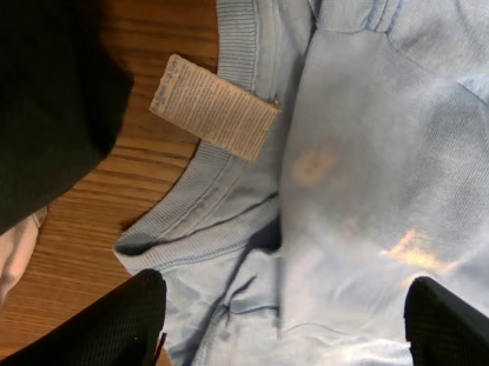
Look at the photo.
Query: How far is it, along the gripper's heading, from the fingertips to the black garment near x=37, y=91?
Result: 4.9 cm from the fingertips.
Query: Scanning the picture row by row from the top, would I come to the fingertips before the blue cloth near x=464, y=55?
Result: No.
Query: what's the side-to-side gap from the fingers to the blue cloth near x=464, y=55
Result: Around 6.6 cm right.
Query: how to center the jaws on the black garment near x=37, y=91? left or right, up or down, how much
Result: I'd say 8.1 cm left and 3.7 cm up.
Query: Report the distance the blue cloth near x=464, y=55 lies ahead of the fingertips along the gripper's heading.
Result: Close to 7.4 cm.
